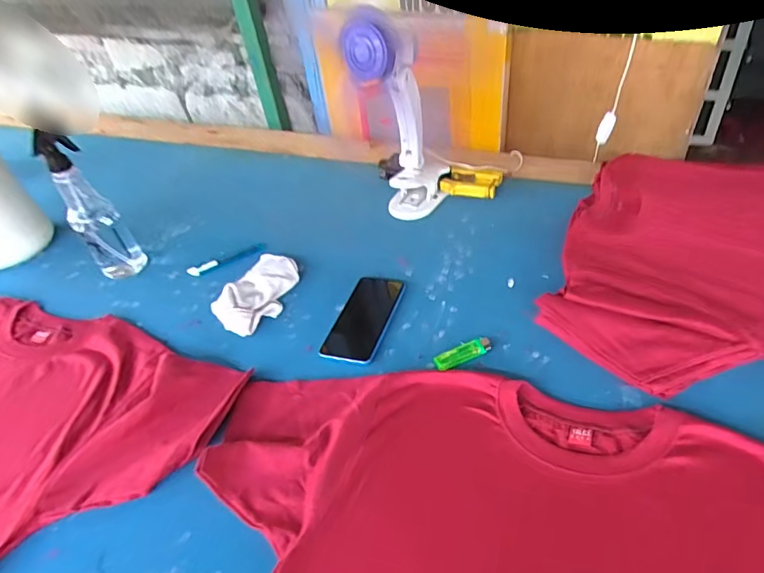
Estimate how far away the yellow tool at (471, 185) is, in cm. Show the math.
Edge pixels: (438, 180), (500, 185)
Actual span parallel to the image plane ≈ 11.6 cm
Span in the image = √((500 − 438)² + (185 − 180)²) = 62 px
Focal length ≈ 490 px
Distance from the camera = focal length × actual span / span in the image = 490 × 11.6 / 62 = 91.7 cm
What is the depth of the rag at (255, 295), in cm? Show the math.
Edge pixels: (222, 325), (297, 262)
Actual span parallel to the image plane ≈ 14.9 cm
Span in the image = √((297 − 222)² + (325 − 262)²) = 98 px
Distance from the camera = focal length × actual span / span in the image = 490 × 14.9 / 98 = 74.5 cm
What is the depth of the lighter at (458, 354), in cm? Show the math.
Edge pixels: (433, 367), (490, 341)
Actual span parallel to the image plane ≈ 8.4 cm
Span in the image = √((490 − 433)² + (367 − 341)²) = 63 px
Distance from the camera = focal length × actual span / span in the image = 490 × 8.4 / 63 = 65.3 cm
